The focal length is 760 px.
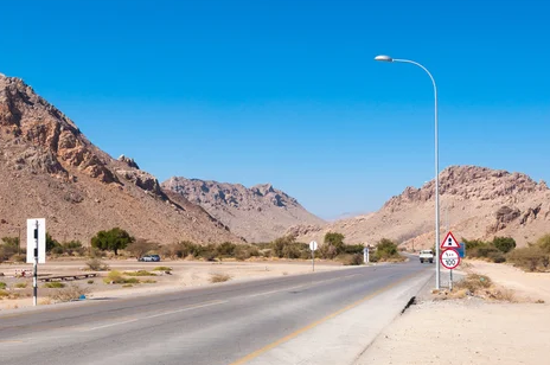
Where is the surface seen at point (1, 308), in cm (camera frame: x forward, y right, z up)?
(2364, -862, -399)

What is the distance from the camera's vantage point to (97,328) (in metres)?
16.8

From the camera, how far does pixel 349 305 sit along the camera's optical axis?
79.6 feet

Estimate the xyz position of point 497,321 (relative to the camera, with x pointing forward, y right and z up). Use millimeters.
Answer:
(18927, 5463, -3424)

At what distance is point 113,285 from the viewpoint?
4248cm

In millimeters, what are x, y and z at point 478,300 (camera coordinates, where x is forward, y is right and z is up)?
(25642, 6781, -3935)

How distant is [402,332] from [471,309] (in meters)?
6.64

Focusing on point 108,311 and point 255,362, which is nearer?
point 255,362

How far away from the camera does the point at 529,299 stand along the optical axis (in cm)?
2876

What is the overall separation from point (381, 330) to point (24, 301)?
54.6 feet

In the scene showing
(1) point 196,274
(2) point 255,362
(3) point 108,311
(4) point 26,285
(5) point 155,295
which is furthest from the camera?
(1) point 196,274

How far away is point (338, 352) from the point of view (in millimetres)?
13220

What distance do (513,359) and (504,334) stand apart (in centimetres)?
379

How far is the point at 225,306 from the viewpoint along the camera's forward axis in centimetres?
2397

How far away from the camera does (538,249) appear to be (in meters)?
65.3

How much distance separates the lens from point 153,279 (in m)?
48.4

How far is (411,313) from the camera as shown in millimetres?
21087

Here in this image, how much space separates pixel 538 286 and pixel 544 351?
2927 cm

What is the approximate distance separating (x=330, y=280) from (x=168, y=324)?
2490 centimetres

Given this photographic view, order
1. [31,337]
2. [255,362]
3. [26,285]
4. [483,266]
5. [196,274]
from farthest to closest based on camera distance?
1. [483,266]
2. [196,274]
3. [26,285]
4. [31,337]
5. [255,362]

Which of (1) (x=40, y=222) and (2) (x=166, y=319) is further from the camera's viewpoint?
(1) (x=40, y=222)

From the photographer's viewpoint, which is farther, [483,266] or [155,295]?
[483,266]

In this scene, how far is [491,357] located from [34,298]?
54.1ft
